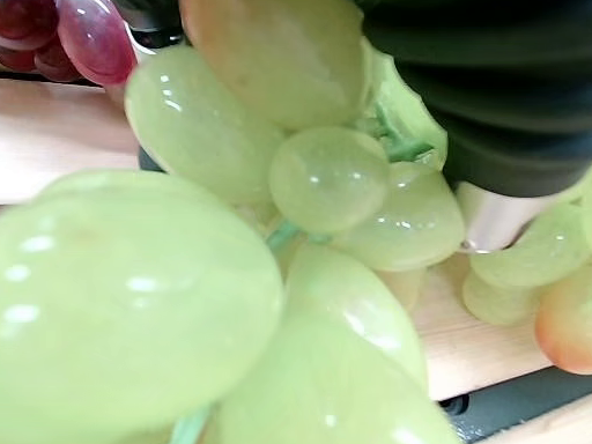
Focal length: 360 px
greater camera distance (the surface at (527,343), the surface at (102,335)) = the surface at (527,343)
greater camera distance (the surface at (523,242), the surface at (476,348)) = the surface at (476,348)
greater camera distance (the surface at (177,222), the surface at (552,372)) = the surface at (552,372)
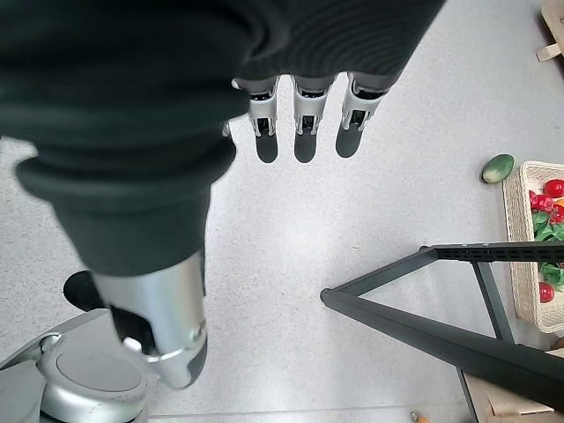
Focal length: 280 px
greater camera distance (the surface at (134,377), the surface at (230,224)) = the surface at (230,224)
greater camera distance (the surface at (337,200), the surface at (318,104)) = the surface at (337,200)
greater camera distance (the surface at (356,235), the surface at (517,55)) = the surface at (517,55)
